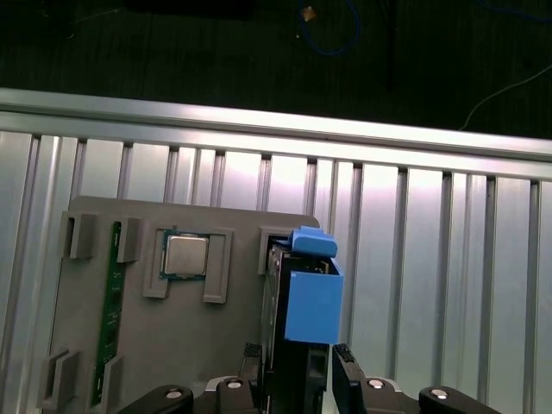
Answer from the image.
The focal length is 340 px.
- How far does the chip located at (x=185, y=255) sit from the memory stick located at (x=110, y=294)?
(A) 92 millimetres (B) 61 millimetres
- B
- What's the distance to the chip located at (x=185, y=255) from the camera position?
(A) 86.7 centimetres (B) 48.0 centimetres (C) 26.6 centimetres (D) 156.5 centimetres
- C
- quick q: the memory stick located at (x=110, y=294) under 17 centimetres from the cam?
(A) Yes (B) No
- B
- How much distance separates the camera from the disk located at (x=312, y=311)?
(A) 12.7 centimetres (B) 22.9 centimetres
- A
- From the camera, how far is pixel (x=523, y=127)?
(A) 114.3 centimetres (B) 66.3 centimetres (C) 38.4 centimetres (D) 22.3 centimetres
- A
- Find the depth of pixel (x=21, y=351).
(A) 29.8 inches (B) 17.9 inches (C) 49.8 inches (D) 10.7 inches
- D
